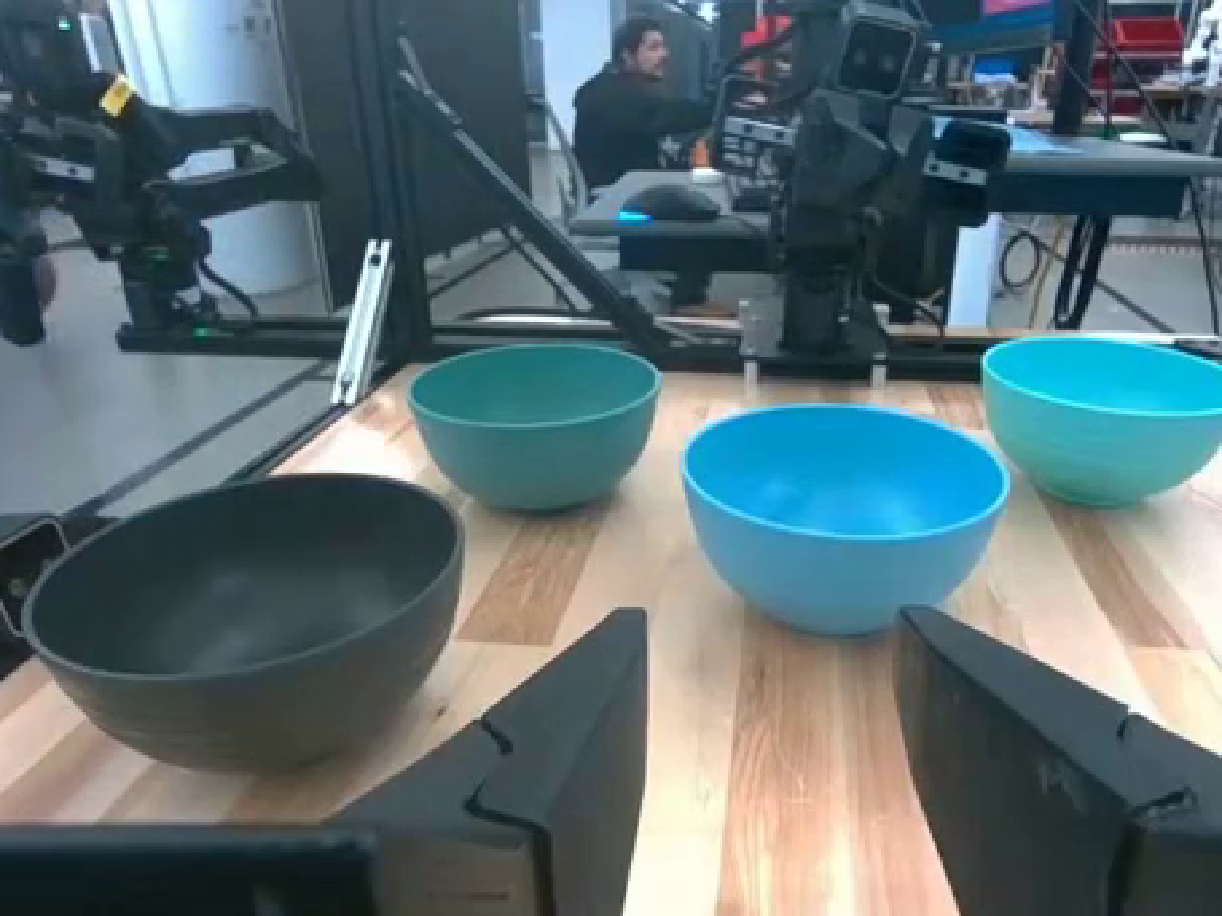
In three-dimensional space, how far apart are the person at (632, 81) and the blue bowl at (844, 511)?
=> 322.9 centimeters
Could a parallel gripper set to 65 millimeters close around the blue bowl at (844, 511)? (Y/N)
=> N
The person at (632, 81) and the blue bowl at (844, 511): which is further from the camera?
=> The person
